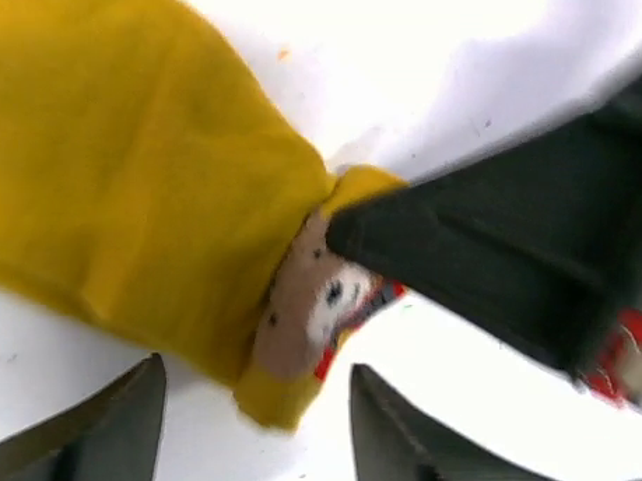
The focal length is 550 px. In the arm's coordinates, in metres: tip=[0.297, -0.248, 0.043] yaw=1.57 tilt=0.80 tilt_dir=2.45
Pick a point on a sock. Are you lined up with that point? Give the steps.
Sock: at (72, 179)
Where the gripper would land, going straight down: (213, 344)
Gap right in the picture ≈ -0.036 m
Gap up in the picture ≈ 0.050 m
Picture right, in the arm's axes = (cos(yaw), sin(yaw)) = (cos(1.57), sin(1.57)) = (0.001, 1.000)
Picture up, in the arm's axes = (-sin(yaw), cos(yaw)) = (-1.000, 0.001)
Move = gap right * picture right + gap up * picture up = -0.036 * (0.001, 1.000) + 0.050 * (-1.000, 0.001) = (-0.050, -0.036) m
Target = tip + move = (0.297, -0.248) + (-0.050, -0.036) = (0.247, -0.284) m
Length of the move = sqrt((-0.050)^2 + (-0.036)^2) = 0.062 m
Lined up (within 0.02 m)? 0.062 >= 0.02, so no
